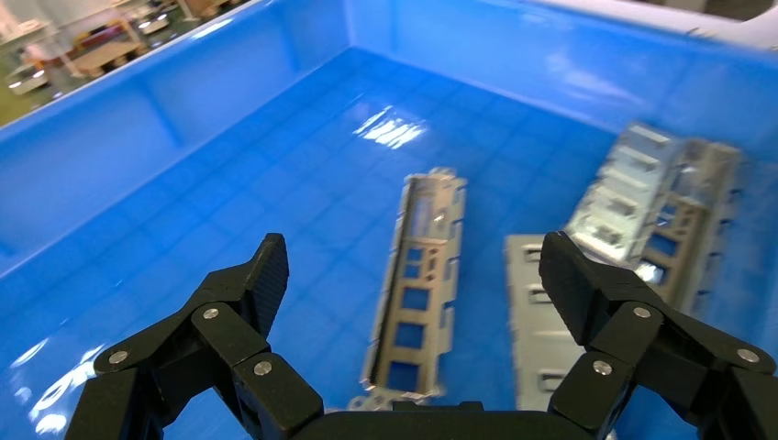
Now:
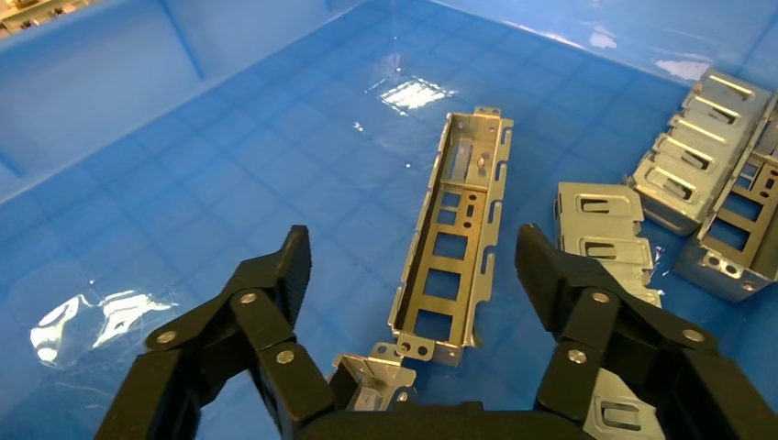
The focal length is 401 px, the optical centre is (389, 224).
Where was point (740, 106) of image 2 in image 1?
[658, 154]
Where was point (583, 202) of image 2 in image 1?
[528, 252]
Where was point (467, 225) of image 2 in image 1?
[429, 278]
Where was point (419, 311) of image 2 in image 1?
[391, 362]
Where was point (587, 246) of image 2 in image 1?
[533, 293]
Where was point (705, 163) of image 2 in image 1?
[630, 209]
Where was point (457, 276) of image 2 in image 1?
[422, 327]
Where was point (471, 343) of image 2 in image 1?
[436, 391]
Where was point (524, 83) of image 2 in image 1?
[476, 137]
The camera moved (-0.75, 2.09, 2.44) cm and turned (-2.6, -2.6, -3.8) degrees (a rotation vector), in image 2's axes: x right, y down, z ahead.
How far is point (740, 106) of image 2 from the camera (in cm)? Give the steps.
Same point in image 1: (658, 154)
Lens distortion: small
Corrected for the turn = (658, 154) rotated by (2.6, 2.6, 3.8) degrees = (692, 152)
Disparity in x = 692 - 740 = -48 px
Pixels from centre = 692 - 389 = 303 px
Depth = (focal length · move right - pixels from centre · move ahead) / disparity = (401 · (-0.75) - 303 · 2.44) / (-48) = (-300.75 - 739.32) / (-48) = -1040.07 / (-48) = 21.7 cm
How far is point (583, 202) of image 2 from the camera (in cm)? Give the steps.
Same point in image 1: (528, 252)
Lens distortion: small
Corrected for the turn = (528, 252) rotated by (2.6, 2.6, 3.8) degrees = (547, 244)
Disparity in y = 244 - 202 = 42 px
Pixels from centre = 244 - 224 = 20 px
Depth = (focal length · move down - pixels from centre · move ahead) / disparity = (401 · 2.09 - 20 · 2.44) / 42 = (838.09 - 48.8) / 42 = 789.29 / 42 = 18.8 cm
